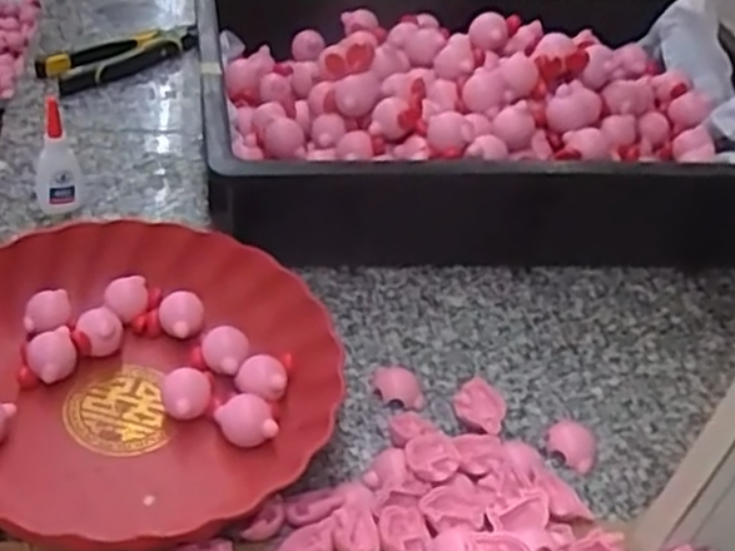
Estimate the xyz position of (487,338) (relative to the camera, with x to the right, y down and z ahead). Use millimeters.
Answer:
(76, 42, 595)

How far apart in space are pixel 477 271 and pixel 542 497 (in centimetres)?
21.2

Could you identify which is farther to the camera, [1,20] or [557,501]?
[1,20]

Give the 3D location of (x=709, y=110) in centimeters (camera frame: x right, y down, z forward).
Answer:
(25.5, -12.4, 73.2)

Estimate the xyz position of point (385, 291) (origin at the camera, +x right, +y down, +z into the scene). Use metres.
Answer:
(0.010, 0.011, 0.613)

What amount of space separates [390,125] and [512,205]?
0.101 m

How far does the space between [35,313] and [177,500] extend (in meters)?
0.147

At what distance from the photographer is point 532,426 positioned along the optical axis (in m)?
0.540

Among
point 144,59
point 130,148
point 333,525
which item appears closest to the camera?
point 333,525

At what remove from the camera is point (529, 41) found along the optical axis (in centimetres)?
72.1

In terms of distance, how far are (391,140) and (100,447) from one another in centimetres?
29.9

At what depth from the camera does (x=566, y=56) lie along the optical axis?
0.667 m

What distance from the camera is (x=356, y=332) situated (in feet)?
1.900

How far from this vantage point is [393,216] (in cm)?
59.2

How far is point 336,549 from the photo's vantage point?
1.412 ft

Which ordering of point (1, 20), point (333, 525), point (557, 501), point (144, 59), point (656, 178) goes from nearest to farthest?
1. point (333, 525)
2. point (557, 501)
3. point (656, 178)
4. point (144, 59)
5. point (1, 20)

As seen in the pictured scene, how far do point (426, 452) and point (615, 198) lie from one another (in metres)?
0.239

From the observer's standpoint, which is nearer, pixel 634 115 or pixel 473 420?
pixel 473 420

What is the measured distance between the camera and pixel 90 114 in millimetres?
722

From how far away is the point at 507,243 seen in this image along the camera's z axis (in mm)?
640

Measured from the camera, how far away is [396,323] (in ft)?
1.939

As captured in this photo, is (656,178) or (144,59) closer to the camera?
(656,178)

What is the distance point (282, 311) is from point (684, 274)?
0.304m
